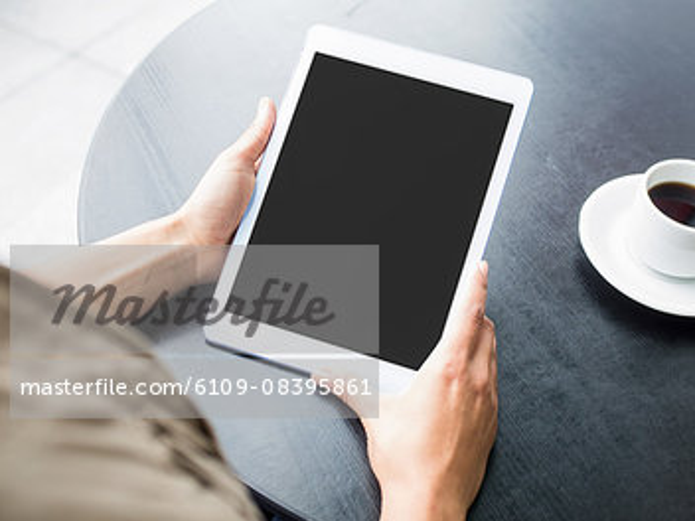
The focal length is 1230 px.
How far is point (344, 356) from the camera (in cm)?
84.9
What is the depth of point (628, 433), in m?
0.838
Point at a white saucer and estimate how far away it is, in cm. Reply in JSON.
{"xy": [650, 281], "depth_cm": 89.7}
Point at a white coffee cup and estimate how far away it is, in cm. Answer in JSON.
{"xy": [690, 239], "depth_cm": 86.0}
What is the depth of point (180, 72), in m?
0.997
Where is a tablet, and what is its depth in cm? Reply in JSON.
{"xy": [380, 192], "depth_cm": 88.2}
